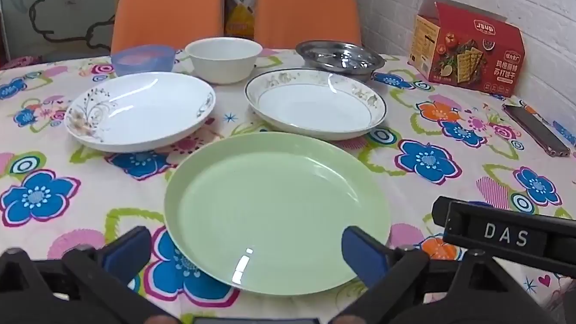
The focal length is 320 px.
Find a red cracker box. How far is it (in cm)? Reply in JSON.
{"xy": [463, 46], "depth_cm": 50.6}
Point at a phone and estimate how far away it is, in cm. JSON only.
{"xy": [531, 124], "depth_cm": 42.8}
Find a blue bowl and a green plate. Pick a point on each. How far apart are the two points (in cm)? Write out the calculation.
Blue bowl: pixel (147, 54), depth ≈ 49.9 cm
Green plate: pixel (260, 208), depth ≈ 27.1 cm
Gap across the image ≈ 28.1 cm
Depth gap = 49.9 - 27.1 = 22.8 cm
Straight-line distance = √(gap across the image² + depth gap²) = √(28.1² + 22.8²) = 36.2 cm
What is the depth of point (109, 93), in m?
0.401
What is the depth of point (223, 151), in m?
0.316
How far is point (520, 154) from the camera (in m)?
0.361
